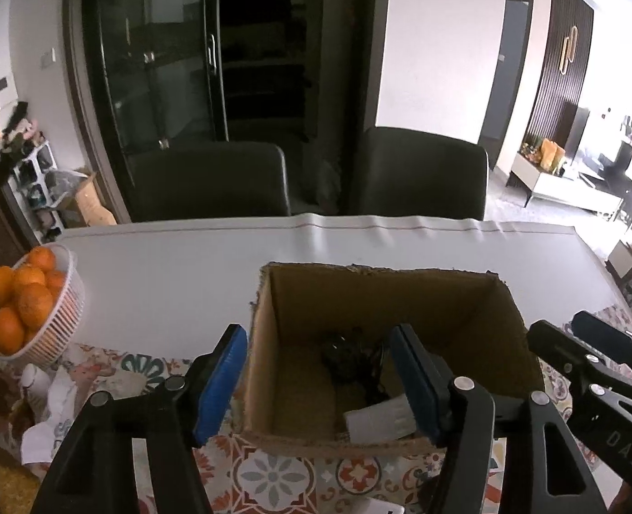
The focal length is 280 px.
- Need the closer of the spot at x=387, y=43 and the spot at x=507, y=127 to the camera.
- The spot at x=387, y=43.
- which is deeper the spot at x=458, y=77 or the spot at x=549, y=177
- The spot at x=549, y=177.
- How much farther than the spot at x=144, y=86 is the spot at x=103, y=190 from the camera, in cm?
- Roughly 26.1 cm.
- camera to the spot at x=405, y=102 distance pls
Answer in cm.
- Roughly 110.8 cm.
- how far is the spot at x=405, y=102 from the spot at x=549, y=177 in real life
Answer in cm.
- Roughly 175.3 cm.
